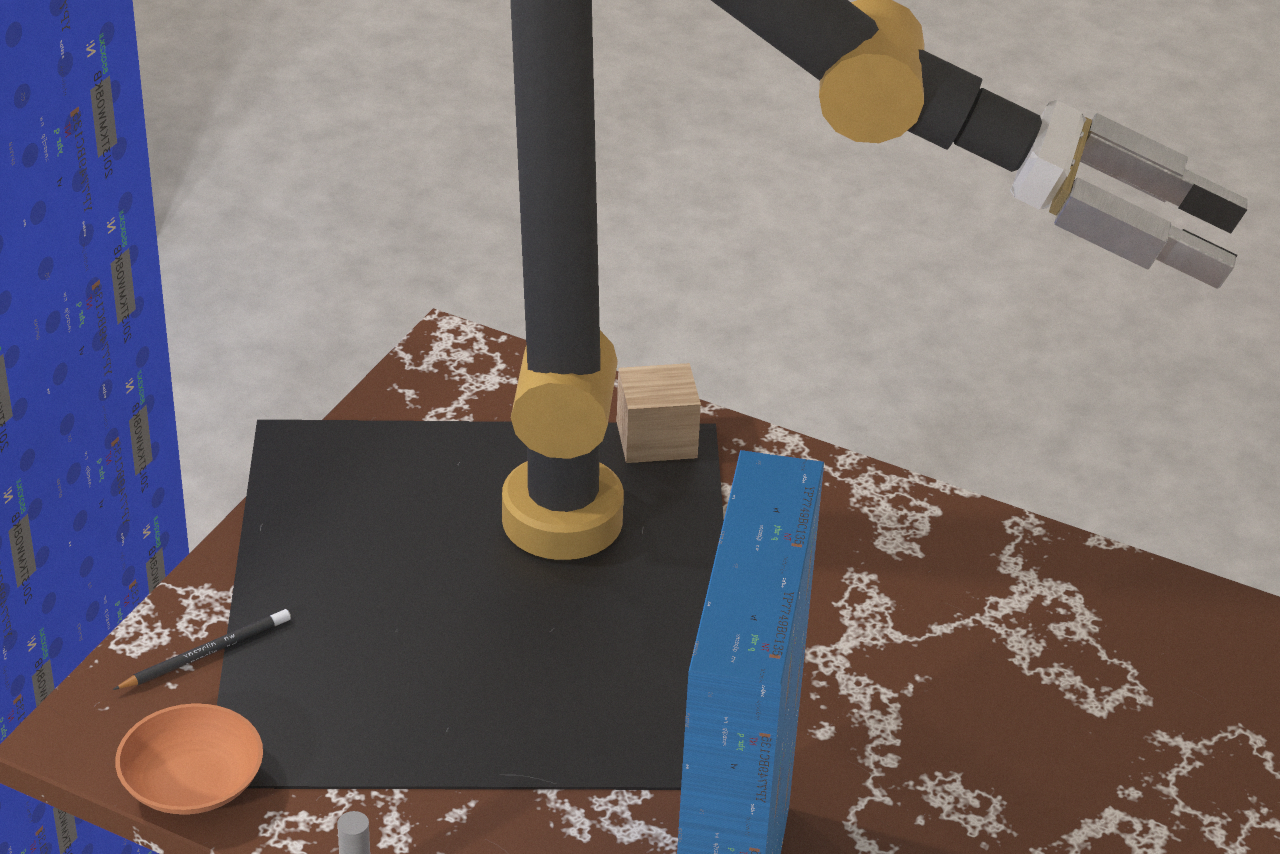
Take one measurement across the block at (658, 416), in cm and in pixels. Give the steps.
True size: about 7.5 cm
Opposite edges: (655, 365), (662, 460)
Size in pixels = sqrt((662 - 655)^2 + (460 - 365)^2) = 95 px
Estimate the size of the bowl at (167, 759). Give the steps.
True size: about 9.8 cm
Opposite edges: (115, 759), (261, 759)
Size in pixels = 261 - 115 = 146 px
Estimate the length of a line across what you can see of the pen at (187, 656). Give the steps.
True size: about 13.9 cm
Opposite edges: (113, 689), (289, 613)
Size in pixels = sqrt((289 - 113)^2 + (689 - 613)^2) = 192 px
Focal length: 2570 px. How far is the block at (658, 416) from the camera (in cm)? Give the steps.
Depth = focal length * true size / size in pixels = 2570 * 7.5 / 95 = 202.9 cm
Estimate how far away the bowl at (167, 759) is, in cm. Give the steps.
Depth = focal length * true size / size in pixels = 2570 * 9.8 / 146 = 172.5 cm
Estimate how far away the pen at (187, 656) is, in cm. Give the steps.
Depth = focal length * true size / size in pixels = 2570 * 13.9 / 192 = 186.1 cm
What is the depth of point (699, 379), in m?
3.590
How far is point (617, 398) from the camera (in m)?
2.060
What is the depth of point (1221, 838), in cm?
175.0
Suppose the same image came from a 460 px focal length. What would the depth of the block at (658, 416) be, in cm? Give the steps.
Depth = focal length * true size / size in pixels = 460 * 7.5 / 95 = 36.3 cm
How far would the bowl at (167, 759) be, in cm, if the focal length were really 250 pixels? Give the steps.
Depth = focal length * true size / size in pixels = 250 * 9.8 / 146 = 16.8 cm
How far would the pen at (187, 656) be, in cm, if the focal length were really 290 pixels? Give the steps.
Depth = focal length * true size / size in pixels = 290 * 13.9 / 192 = 21.0 cm
